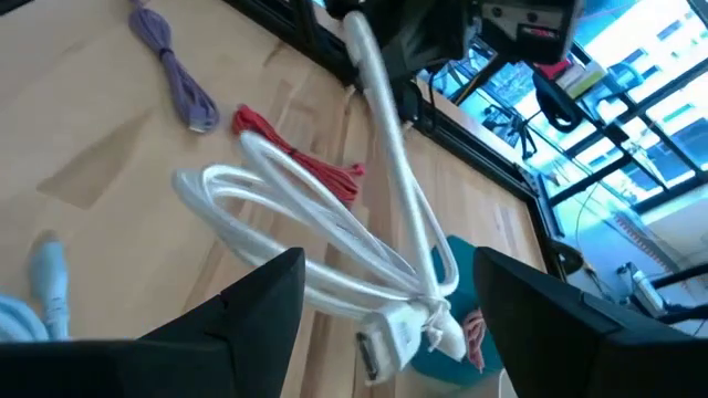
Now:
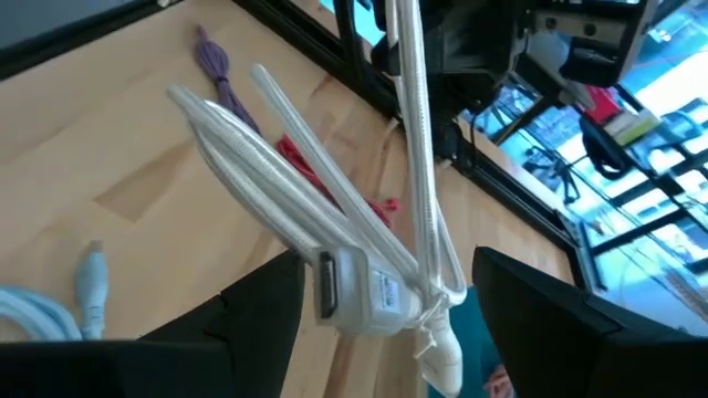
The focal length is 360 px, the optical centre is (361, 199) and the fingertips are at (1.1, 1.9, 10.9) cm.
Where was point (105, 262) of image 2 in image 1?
[63, 251]
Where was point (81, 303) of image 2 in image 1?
[41, 296]
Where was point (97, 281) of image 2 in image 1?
[56, 272]
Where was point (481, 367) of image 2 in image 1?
[457, 313]
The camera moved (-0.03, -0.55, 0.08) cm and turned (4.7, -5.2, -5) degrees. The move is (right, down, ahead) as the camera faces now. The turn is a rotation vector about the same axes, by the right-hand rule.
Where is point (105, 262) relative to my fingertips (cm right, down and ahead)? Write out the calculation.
Match in image 1: (63, 251)
Lens distortion: small
With the camera's turn undone = (63, 251) rotated by (-4.7, 5.2, 5) degrees = (107, 253)
Parallax in y = 253 - 262 = -9 px, too small to triangulate
Estimated depth ≈ 23.1 cm
Right of the camera ≈ -16.6 cm
Down from the camera ≈ 4.1 cm
Offset = (right, down, depth) - fingertips = (-16.6, 4.1, 23.1) - (1.1, 1.9, 10.9) = (-17.7, 2.2, 12.2) cm
Between the fingers? no
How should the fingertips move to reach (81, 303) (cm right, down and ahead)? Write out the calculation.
Match in image 1: (41, 296)
Lens distortion: small
With the camera's turn undone = (41, 296) rotated by (-4.7, 5.2, 5) degrees = (81, 294)
Parallax in y = 294 - 303 = -9 px, too small to triangulate
Estimated depth ≈ 20.4 cm
Right of the camera ≈ -16.1 cm
Down from the camera ≈ 6.0 cm
Offset = (right, down, depth) - fingertips = (-16.1, 6.0, 20.4) - (1.1, 1.9, 10.9) = (-17.2, 4.1, 9.5) cm
Between the fingers? no
